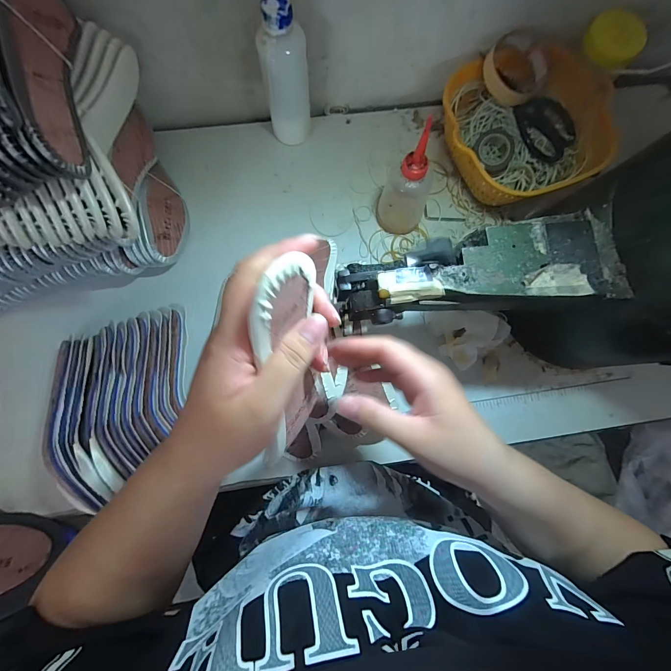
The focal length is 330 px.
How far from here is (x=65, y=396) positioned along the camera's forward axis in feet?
1.24

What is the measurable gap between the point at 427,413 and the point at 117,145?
431 millimetres

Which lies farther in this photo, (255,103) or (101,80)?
(255,103)

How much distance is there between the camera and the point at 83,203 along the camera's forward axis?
27.8 centimetres

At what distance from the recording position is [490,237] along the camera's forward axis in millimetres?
293

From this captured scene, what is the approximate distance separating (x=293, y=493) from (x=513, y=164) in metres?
0.52

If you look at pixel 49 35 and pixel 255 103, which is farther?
pixel 255 103

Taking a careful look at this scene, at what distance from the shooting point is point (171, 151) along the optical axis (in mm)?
463

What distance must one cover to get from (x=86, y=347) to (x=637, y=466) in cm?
155.9

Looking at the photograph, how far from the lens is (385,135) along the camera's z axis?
19.69 inches

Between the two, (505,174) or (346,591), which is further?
(505,174)

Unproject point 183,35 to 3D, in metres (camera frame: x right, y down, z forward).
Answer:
(-0.173, -0.341, 0.371)

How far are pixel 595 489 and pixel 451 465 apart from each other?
49.84 inches

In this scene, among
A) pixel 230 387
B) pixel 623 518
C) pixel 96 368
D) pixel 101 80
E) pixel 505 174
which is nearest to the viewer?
pixel 230 387

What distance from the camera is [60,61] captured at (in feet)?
0.83

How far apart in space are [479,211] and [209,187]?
398 millimetres

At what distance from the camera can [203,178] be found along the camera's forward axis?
47.3 cm

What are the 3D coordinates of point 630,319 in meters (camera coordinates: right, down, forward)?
(0.318, -0.018, 0.352)

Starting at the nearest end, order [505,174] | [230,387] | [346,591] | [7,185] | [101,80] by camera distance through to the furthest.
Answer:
[230,387], [346,591], [7,185], [101,80], [505,174]

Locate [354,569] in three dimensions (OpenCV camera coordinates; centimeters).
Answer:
(1.4, 16.5, 23.0)

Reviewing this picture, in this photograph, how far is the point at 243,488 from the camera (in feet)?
1.42

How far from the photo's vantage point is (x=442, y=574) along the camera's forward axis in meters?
0.21

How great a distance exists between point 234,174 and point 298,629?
0.52m
